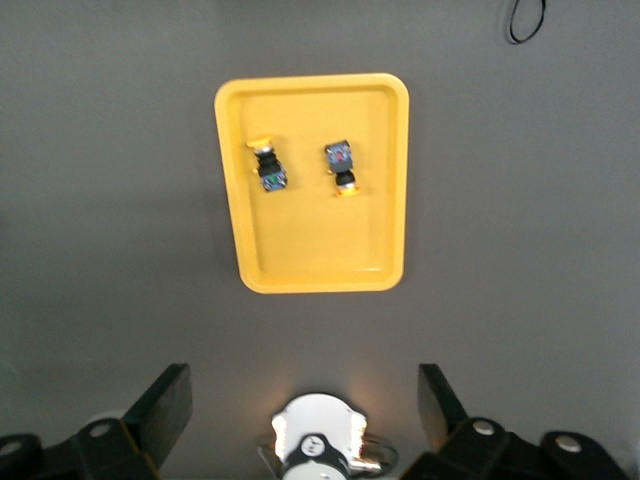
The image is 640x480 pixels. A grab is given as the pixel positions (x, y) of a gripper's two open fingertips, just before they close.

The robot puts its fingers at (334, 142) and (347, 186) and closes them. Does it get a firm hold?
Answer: No

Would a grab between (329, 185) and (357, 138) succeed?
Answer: Yes

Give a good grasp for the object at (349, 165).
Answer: [[322, 171], [359, 162]]

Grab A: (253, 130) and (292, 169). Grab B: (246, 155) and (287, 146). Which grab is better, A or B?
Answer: B

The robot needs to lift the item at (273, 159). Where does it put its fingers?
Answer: [[253, 166], [287, 157]]

